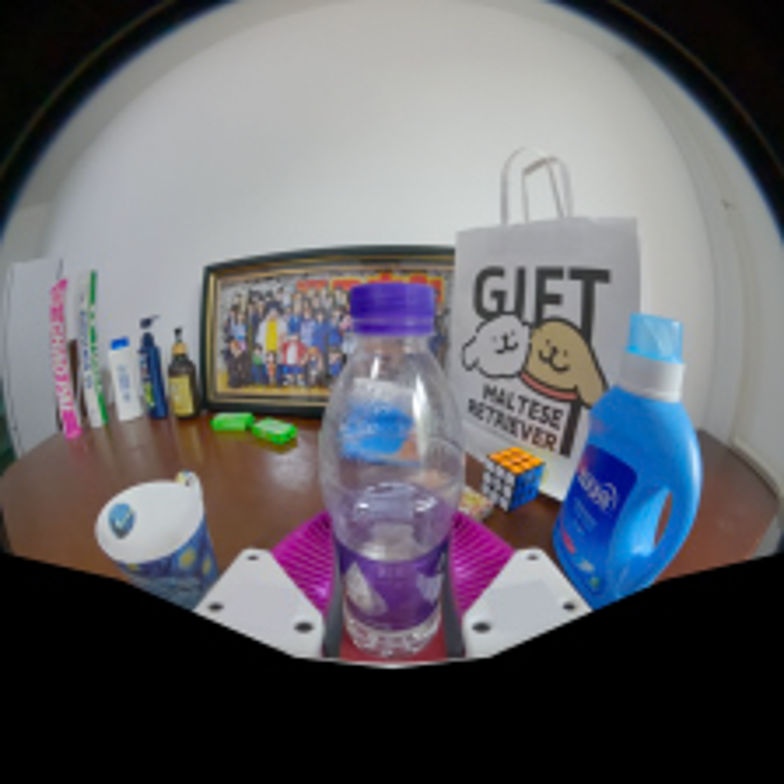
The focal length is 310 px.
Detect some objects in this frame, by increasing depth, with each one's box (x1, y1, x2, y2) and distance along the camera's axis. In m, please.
- rubik's cube: [483, 448, 546, 511]; 0.316 m
- white gift bag: [448, 150, 640, 500]; 0.332 m
- green small box: [252, 416, 298, 444]; 0.496 m
- green small box: [210, 413, 256, 430]; 0.532 m
- dark blue pump bottle: [140, 315, 168, 420]; 0.537 m
- amber pump bottle: [168, 329, 200, 420]; 0.544 m
- framed group photo: [200, 245, 455, 416]; 0.604 m

